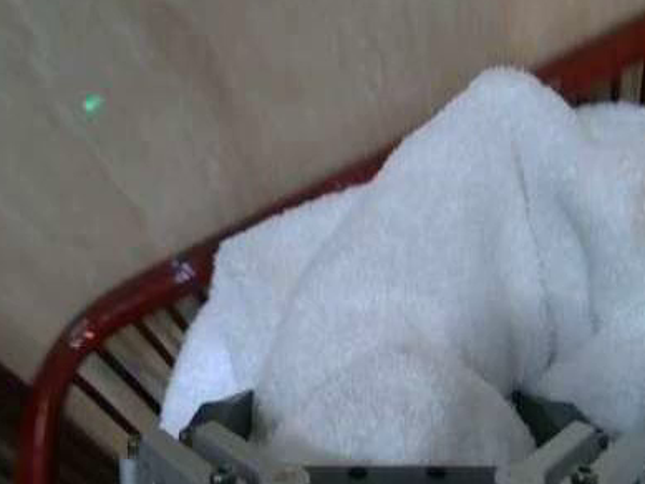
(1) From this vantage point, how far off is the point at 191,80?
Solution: 0.215 meters
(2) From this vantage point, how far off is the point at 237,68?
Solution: 0.216 meters
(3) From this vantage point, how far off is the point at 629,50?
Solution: 0.224 meters
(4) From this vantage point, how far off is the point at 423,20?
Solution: 0.217 meters
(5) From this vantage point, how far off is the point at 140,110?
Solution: 0.218 meters
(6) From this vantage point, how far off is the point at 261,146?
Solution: 0.238 meters
